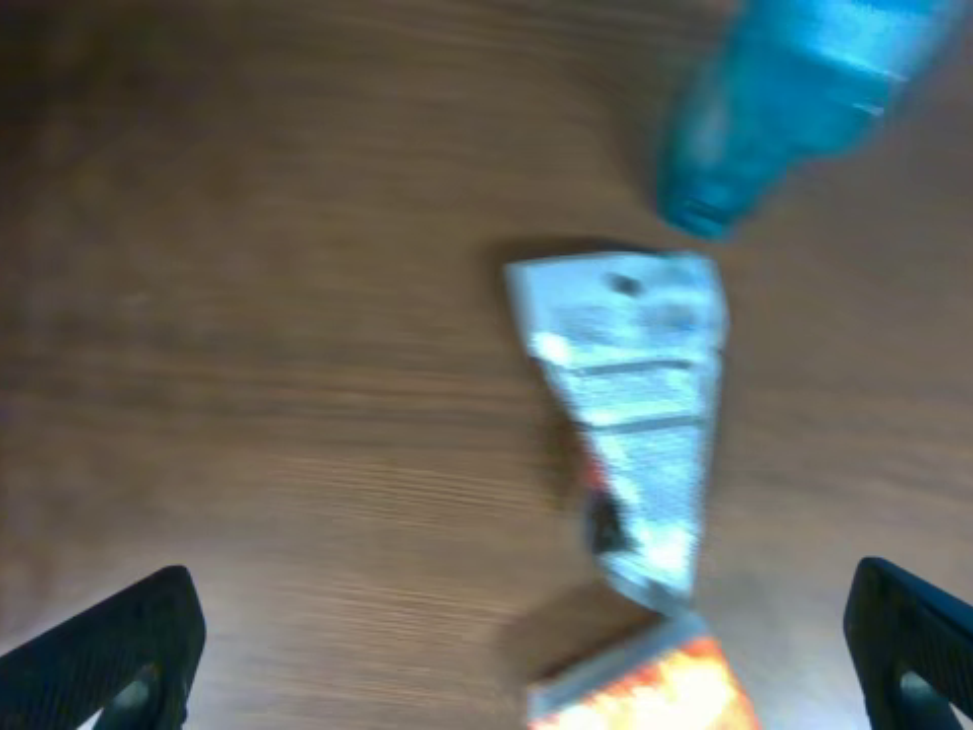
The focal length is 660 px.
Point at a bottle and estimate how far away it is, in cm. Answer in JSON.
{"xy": [795, 90], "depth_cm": 14.5}
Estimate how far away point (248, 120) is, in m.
0.267
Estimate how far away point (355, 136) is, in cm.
26.7
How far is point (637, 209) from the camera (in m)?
0.268
